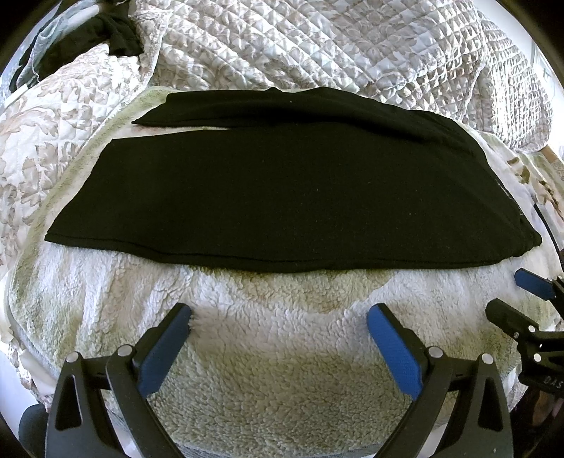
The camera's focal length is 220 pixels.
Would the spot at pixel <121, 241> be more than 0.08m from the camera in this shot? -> Yes
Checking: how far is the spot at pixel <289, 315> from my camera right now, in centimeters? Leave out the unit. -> 10.8
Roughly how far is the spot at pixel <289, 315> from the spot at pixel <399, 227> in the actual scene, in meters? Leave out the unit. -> 0.098
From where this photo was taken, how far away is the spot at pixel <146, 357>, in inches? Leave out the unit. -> 2.4
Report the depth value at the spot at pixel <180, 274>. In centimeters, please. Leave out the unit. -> 11.9
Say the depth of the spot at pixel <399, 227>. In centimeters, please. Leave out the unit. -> 13.6
